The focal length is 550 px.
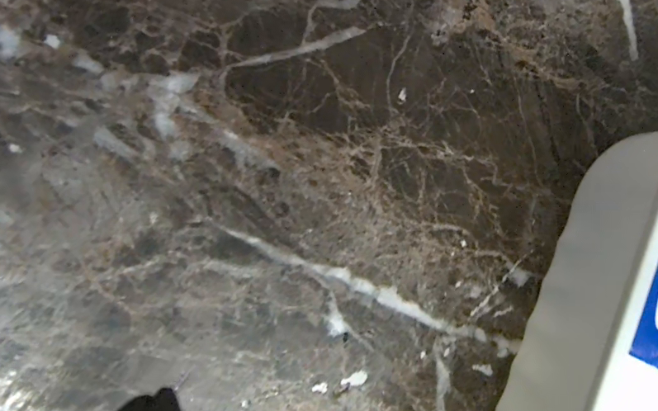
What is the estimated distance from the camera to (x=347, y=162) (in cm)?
19.6

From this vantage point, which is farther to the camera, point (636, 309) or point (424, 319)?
point (424, 319)

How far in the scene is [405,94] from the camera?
0.646 feet

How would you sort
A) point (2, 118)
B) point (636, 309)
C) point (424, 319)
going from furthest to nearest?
point (424, 319) → point (2, 118) → point (636, 309)

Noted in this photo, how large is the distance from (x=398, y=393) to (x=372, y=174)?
0.073 metres

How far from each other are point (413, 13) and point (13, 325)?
14.5 cm

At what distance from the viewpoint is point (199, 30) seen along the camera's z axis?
18.4 centimetres

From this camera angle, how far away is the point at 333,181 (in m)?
0.196

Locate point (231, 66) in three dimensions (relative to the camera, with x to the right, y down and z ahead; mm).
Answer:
(-29, -42, 187)

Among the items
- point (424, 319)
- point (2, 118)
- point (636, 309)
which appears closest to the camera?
point (636, 309)

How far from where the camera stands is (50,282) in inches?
7.32

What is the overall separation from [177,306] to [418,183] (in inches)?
3.25

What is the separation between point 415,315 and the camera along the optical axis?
0.677 ft

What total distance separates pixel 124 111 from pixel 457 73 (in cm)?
10.8

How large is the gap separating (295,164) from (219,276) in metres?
0.039

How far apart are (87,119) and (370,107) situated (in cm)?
8.3

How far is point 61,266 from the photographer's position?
0.610ft

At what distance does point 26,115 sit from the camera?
18.0 cm

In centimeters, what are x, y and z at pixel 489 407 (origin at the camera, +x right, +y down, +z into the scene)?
(6.1, 7.1, 21.6)

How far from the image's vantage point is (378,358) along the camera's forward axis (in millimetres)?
206

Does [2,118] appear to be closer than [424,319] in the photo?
Yes

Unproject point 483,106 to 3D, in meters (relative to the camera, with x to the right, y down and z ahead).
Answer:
(0.058, -0.035, 0.203)

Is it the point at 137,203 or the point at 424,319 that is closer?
the point at 137,203
